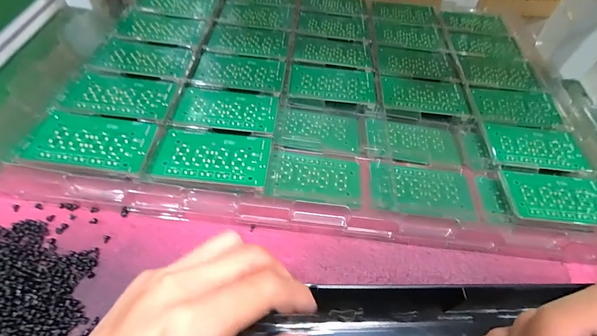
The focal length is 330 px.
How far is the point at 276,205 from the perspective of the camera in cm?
32.0

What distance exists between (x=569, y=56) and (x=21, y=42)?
0.778 meters

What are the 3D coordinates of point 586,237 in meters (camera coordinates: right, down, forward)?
(0.285, 0.069, 0.331)

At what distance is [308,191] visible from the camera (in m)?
0.333

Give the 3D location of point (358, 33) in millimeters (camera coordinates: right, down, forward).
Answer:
(90, -200, 497)

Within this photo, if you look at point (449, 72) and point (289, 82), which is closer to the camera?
point (289, 82)

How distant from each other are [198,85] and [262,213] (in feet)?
0.583

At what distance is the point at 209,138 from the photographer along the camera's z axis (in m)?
0.342

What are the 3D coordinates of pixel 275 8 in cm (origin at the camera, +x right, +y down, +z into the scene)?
(-3.5, -24.5, 51.4)

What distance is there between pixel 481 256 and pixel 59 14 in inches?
24.94

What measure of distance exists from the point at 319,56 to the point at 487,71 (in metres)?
0.238

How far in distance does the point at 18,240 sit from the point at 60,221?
0.106 ft

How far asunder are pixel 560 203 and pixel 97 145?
0.458 metres

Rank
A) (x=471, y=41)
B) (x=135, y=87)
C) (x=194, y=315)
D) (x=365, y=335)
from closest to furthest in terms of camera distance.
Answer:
(x=194, y=315)
(x=365, y=335)
(x=135, y=87)
(x=471, y=41)

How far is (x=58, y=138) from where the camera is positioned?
0.319 m

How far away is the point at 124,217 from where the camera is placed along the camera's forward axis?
307 mm

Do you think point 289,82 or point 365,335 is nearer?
point 365,335

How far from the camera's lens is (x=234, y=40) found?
1.484 feet

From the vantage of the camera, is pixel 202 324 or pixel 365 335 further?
pixel 365 335

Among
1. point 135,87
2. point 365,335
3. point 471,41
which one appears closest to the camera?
point 365,335

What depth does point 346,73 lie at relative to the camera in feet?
1.426

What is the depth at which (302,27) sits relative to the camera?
492 mm

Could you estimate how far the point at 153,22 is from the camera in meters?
0.456
